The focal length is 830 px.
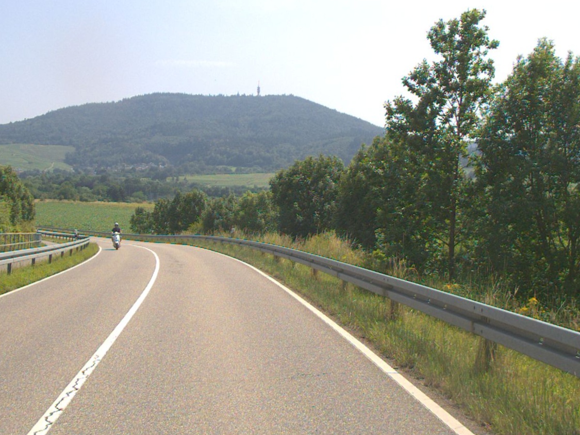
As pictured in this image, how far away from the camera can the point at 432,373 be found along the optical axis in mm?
8077

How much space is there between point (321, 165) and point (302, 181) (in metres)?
1.45

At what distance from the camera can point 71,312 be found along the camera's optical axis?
1409 cm

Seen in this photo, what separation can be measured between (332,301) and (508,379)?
23.9 feet

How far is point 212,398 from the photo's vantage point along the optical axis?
280 inches

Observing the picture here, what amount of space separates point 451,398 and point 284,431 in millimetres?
1836

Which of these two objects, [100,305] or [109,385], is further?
[100,305]

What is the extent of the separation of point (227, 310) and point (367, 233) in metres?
18.5

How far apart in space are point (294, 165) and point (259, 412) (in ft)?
140

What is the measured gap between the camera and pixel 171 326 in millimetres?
12056

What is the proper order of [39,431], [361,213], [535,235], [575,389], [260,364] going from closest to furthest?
[39,431] → [575,389] → [260,364] → [535,235] → [361,213]

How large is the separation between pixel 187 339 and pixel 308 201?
1544 inches

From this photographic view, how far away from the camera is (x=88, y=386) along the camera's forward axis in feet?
24.7

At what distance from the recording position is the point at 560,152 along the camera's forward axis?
59.1ft

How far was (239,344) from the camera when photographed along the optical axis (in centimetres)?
1024

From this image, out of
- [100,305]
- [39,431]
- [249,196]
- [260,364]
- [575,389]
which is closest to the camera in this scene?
[39,431]

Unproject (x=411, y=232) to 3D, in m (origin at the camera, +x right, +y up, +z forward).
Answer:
(2.85, -0.35, 19.93)

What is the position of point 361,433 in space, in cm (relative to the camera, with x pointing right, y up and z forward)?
(51, -147, 598)

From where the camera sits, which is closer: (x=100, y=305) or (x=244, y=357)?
(x=244, y=357)

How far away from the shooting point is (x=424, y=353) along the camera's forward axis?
29.2 ft

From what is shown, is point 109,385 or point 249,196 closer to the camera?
point 109,385

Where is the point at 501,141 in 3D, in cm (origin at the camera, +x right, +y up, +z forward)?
(471, 161, 1893)

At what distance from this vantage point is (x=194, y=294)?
58.1ft
